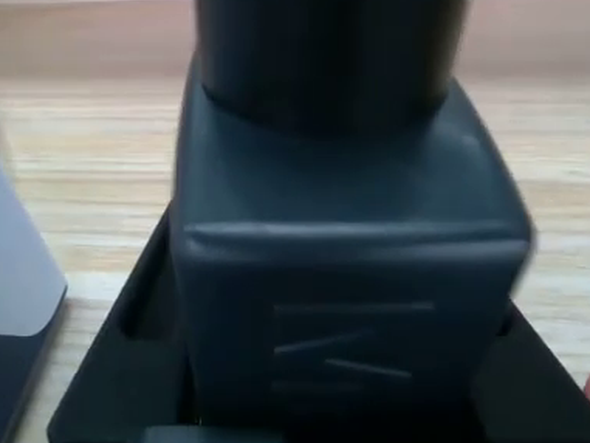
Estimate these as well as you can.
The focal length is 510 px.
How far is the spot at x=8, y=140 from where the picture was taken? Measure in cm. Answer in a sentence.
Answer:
The spot at x=8, y=140 sits about 25.1 centimeters away.
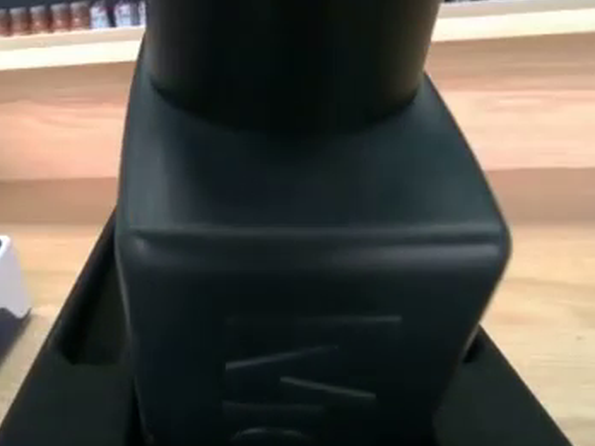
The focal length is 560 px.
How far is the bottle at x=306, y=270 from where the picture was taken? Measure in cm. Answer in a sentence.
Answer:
The bottle at x=306, y=270 sits about 5.3 centimeters away.
